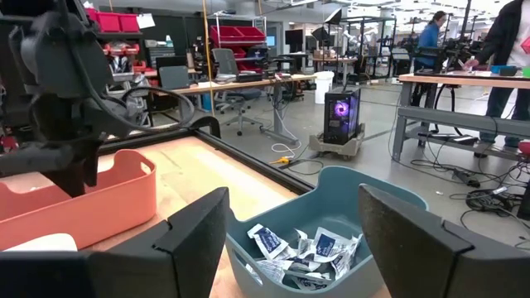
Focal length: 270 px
fingertips nearer the orange tray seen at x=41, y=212 or the dark blue label seen at x=326, y=241: dark blue label
gripper-frame in-plane gripper move to the small white packet seen at x=271, y=243 (m): left by 0.00, then down by 0.15
gripper advance to level with the small white packet seen at x=271, y=243 (m): 0.15
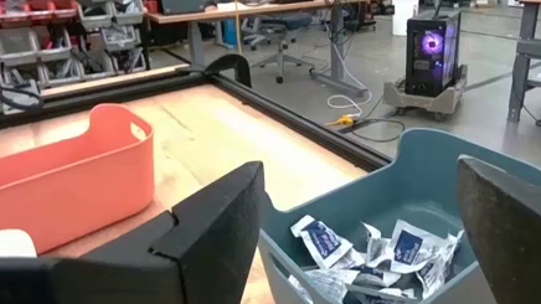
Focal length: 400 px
gripper-frame in-plane gripper move to the teal plastic tray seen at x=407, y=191 (m): right by 0.07, then down by 0.16
gripper advance to level with the teal plastic tray (m): 0.24
